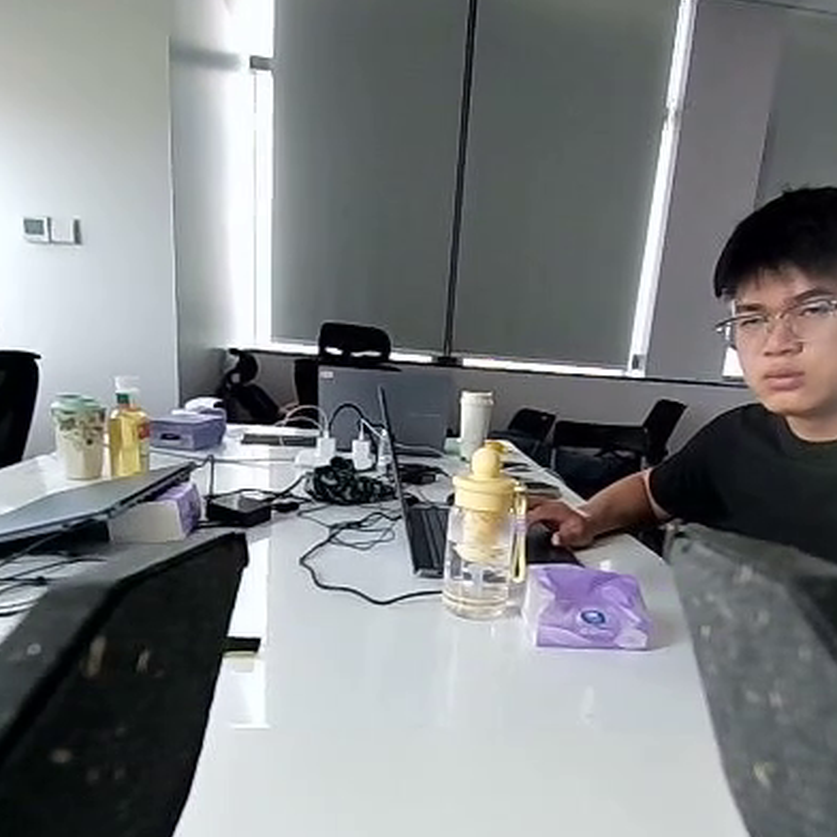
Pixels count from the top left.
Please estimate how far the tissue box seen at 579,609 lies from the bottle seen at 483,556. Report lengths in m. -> approximately 0.118 metres
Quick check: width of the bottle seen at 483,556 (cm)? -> approximately 8.2 centimetres
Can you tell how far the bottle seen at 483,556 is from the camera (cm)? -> approximately 70.3 centimetres
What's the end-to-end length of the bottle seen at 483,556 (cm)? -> approximately 18.8 centimetres
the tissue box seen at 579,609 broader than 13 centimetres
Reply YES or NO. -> NO
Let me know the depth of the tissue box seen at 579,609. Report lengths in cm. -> approximately 66.3 centimetres
